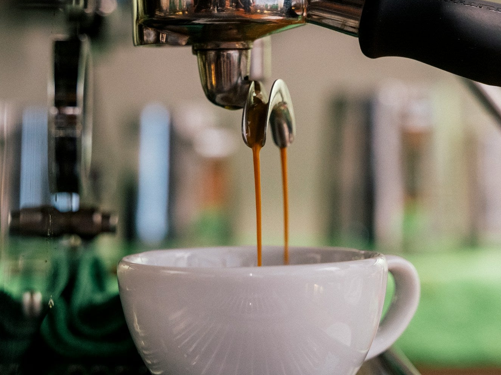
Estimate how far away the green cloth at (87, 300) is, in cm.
40.3
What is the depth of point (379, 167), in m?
1.312
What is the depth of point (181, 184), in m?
1.308
